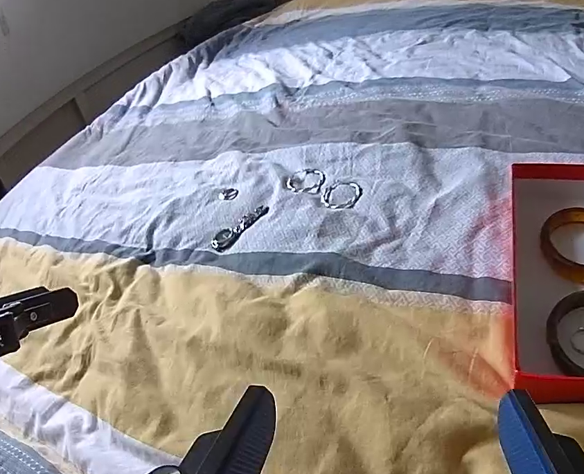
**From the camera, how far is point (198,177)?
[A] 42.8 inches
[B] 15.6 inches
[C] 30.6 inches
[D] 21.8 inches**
D

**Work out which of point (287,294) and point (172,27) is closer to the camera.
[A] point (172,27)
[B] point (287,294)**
B

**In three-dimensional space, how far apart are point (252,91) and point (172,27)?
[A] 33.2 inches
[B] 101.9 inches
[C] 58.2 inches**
C

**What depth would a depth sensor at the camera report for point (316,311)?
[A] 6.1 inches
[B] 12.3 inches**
B

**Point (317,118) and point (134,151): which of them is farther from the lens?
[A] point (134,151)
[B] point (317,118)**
A

